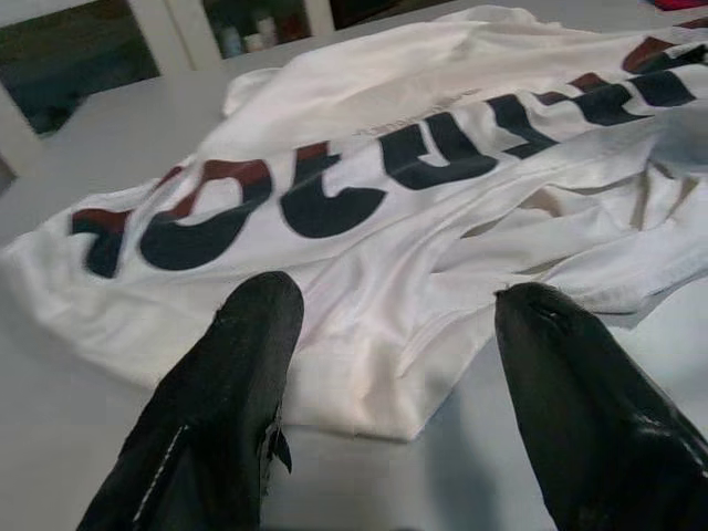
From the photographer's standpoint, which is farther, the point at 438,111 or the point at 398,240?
the point at 438,111

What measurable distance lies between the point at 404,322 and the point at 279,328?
9.7 cm

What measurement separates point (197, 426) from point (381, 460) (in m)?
0.099

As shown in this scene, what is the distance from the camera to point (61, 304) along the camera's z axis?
22.3 centimetres

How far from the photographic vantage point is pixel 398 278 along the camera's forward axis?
19.2 centimetres

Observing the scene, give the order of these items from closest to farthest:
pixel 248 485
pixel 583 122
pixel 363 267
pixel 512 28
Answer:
pixel 248 485 < pixel 363 267 < pixel 583 122 < pixel 512 28

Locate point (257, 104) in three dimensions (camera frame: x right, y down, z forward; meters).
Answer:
(-0.081, -0.132, 0.367)

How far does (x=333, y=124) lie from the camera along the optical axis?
13.79 inches

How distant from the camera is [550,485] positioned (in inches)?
3.00

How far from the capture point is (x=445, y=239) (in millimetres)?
204

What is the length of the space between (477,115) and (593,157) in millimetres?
91

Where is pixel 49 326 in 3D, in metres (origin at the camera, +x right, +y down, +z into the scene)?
(-0.147, 0.030, 0.213)

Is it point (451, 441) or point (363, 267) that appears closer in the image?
point (451, 441)

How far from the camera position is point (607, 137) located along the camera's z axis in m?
0.250

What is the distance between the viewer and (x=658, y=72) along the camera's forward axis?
297 millimetres

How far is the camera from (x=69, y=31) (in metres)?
0.796

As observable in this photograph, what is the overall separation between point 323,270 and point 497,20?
0.451m

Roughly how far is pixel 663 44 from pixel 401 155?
252mm

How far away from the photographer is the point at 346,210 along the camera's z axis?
24.4cm

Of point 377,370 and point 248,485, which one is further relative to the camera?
point 377,370

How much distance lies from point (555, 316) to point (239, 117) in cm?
32.3

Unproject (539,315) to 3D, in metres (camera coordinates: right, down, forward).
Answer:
(0.034, 0.009, 0.082)

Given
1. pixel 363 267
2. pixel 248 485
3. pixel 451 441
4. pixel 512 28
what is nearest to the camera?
pixel 248 485
